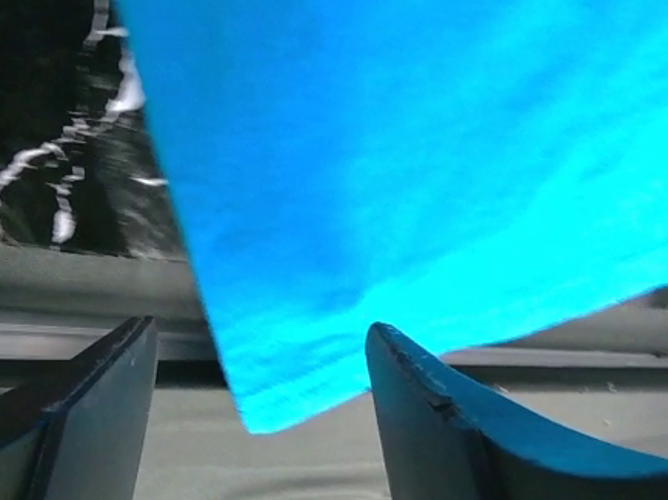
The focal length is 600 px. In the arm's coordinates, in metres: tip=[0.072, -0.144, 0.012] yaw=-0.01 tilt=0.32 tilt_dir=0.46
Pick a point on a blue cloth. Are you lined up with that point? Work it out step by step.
Blue cloth: pixel (453, 114)
Going straight down, the gripper lands at: (254, 322)
Gap right in the image ≈ 0.043 m
Gap up in the image ≈ 0.053 m
Image right, in the arm's axes = (cos(yaw), sin(yaw)) = (cos(-0.01), sin(-0.01)) = (1.000, -0.010)
Image up, in the arm's axes = (-sin(yaw), cos(yaw)) = (0.010, 1.000)
Move = gap right × image right + gap up × image up = 0.043 × (1.000, -0.010) + 0.053 × (0.010, 1.000) = (0.044, 0.053) m
Goal = tip + move = (0.072, -0.144) + (0.044, 0.053) = (0.116, -0.091) m
Length of the move = √(0.044² + 0.053²) = 0.069 m
Lined up (within 0.02 m)? 0.069 ≥ 0.02, so no
